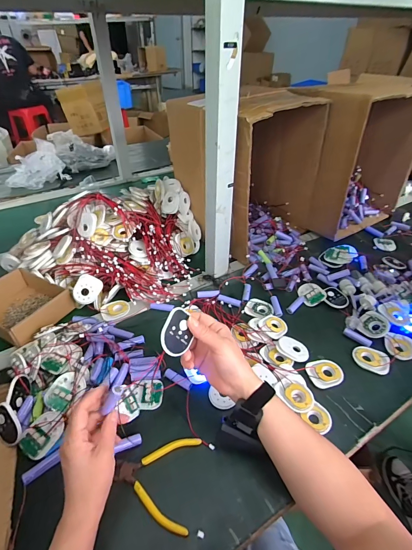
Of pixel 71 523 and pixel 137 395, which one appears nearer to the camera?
pixel 71 523

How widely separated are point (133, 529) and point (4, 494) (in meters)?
0.171

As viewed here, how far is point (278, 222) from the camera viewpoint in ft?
2.690

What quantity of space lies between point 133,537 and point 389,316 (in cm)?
53.8

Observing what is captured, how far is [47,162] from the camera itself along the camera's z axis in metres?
1.124

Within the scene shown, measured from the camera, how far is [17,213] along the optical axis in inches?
39.73

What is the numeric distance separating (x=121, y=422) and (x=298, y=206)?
2.246 ft

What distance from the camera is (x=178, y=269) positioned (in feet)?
2.295

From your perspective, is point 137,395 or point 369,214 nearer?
point 137,395

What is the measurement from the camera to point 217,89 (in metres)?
0.455

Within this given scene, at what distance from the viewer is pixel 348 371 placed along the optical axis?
0.499 metres

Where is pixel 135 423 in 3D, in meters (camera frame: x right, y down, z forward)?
(-0.105, 0.220, 0.438)

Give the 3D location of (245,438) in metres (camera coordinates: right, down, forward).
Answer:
(0.053, 0.218, 0.393)

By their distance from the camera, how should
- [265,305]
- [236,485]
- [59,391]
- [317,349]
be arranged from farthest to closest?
1. [265,305]
2. [317,349]
3. [59,391]
4. [236,485]

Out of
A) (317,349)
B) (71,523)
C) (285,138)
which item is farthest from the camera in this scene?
(285,138)

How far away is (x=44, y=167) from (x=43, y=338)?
84.5 centimetres

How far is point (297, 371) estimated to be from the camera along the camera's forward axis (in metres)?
0.500

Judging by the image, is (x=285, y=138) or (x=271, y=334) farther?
(x=285, y=138)

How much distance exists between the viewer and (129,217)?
0.683m

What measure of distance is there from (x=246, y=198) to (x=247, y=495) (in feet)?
1.662

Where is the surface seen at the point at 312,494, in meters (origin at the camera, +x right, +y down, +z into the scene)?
(0.123, 0.255, 0.344)

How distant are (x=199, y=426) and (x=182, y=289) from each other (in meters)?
0.297

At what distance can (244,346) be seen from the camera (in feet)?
1.789
